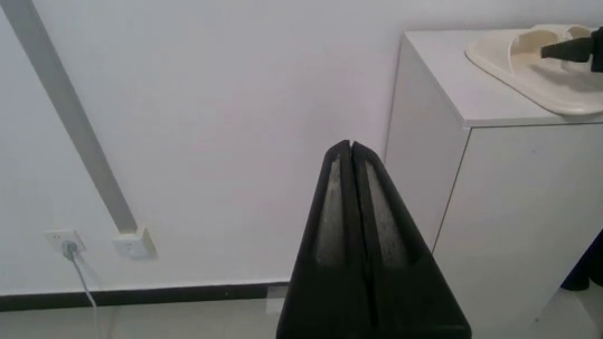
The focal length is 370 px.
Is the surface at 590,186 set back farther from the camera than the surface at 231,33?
no
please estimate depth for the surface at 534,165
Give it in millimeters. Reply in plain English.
The surface at 534,165 sits 384 mm from the camera.
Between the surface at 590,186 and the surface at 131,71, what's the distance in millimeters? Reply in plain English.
Between the surface at 590,186 and the surface at 131,71, the distance is 654 mm.
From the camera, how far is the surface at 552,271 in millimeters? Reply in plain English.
The z-distance from the camera to the surface at 552,271 is 538 mm.
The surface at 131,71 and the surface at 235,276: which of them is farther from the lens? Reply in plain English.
Looking at the surface at 131,71 and the surface at 235,276, the one further back is the surface at 235,276.
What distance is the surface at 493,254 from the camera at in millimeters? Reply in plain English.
The photo places the surface at 493,254 at a depth of 491 mm.
